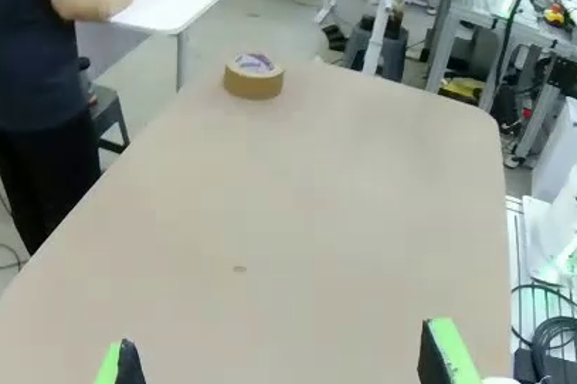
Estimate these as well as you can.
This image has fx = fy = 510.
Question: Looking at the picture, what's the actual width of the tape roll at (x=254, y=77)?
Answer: 10.4 centimetres

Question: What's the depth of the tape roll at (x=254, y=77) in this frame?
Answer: 88.0 centimetres

